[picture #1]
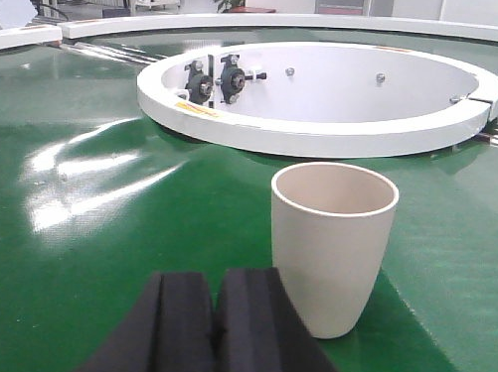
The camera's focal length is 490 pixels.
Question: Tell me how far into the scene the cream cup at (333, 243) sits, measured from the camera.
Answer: Looking through the camera, the cream cup at (333, 243) is about 28.9 centimeters away.

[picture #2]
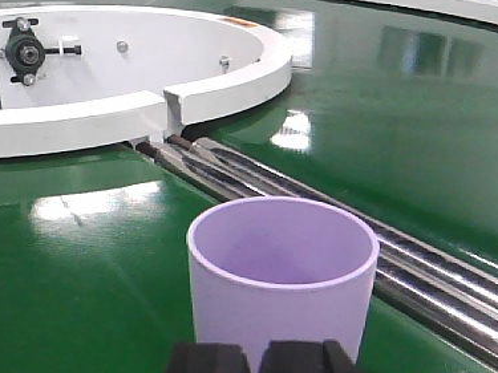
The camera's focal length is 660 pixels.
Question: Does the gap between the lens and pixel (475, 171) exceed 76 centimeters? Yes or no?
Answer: no

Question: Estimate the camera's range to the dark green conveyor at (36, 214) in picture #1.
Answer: The depth of the dark green conveyor at (36, 214) in picture #1 is 46.1 centimeters.

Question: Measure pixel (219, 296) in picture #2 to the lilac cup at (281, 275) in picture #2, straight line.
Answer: The straight-line distance between pixel (219, 296) in picture #2 and the lilac cup at (281, 275) in picture #2 is 7.4 centimeters.

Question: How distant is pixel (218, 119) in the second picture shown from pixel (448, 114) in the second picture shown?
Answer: The estimated distance from pixel (218, 119) in the second picture shown to pixel (448, 114) in the second picture shown is 26.0 centimeters.

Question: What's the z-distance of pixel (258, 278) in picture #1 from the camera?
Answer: As far as I can tell, pixel (258, 278) in picture #1 is 11.1 centimeters from the camera.

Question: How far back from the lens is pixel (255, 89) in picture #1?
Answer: The image puts pixel (255, 89) in picture #1 at a depth of 110.4 centimeters.

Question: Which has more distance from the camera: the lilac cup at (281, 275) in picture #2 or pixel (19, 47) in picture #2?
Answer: As for pixel (19, 47) in picture #2 and the lilac cup at (281, 275) in picture #2, the farther away is pixel (19, 47) in picture #2.

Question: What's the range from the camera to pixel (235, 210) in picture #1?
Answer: Along the camera's viewing axis, pixel (235, 210) in picture #1 is 48.7 centimeters out.

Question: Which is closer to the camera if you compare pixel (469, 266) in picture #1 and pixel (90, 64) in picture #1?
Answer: Weighing pixel (469, 266) in picture #1 against pixel (90, 64) in picture #1 for camera distance, the nearer is pixel (469, 266) in picture #1.

